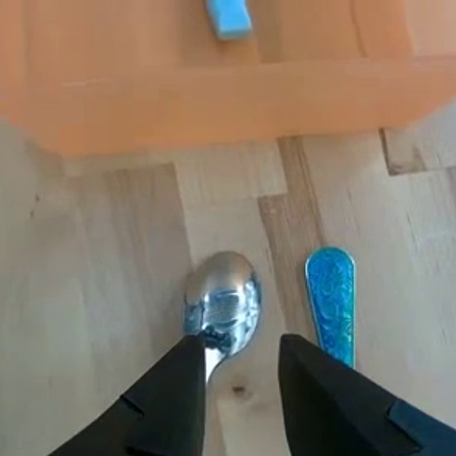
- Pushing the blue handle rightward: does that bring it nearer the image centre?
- no
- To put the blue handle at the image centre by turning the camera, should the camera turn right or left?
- right
